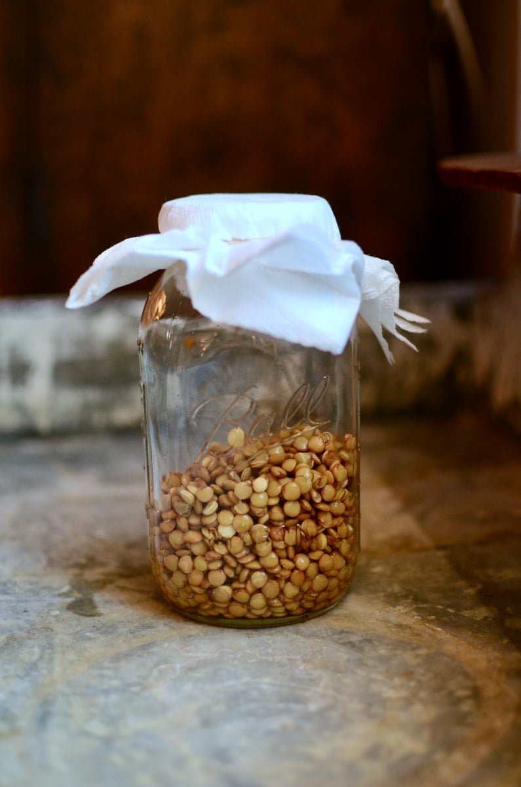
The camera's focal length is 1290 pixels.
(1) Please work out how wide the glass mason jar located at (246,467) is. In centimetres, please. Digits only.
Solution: 9.8
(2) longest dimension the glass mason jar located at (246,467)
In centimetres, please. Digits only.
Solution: 17.0
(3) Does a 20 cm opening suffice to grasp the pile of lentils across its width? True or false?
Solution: true
